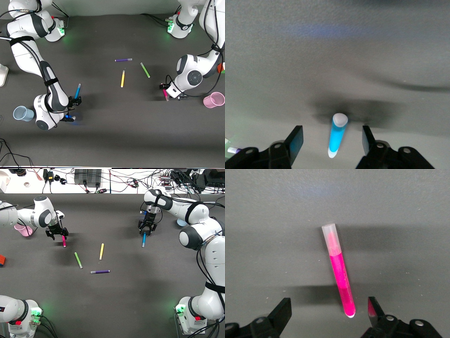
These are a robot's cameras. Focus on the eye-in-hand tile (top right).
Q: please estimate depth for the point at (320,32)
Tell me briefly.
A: Roughly 8.0 cm.
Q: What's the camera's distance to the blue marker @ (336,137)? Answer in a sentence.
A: That's 15.6 cm.
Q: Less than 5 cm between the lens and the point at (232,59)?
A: Nope.
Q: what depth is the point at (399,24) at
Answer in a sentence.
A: The camera is 6.8 cm from the point at (399,24).
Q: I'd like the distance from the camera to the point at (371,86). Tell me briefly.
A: Close to 10.5 cm.
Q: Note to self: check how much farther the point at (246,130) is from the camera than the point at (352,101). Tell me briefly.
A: Estimated 14.5 cm.
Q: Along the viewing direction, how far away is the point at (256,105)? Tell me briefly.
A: 17.0 cm, roughly.
